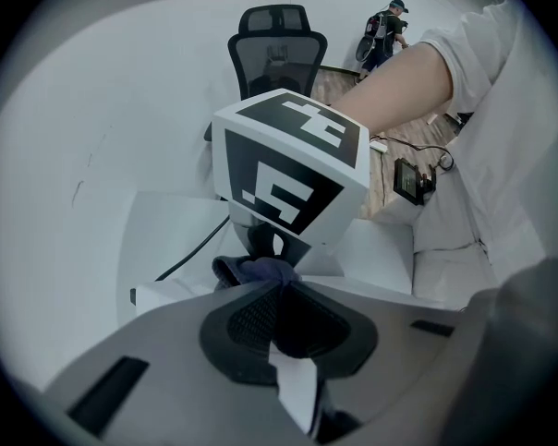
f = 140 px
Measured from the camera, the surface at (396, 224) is 327 millimetres away.
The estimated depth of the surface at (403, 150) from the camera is 1216 millimetres.
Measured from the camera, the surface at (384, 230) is 324 millimetres away.
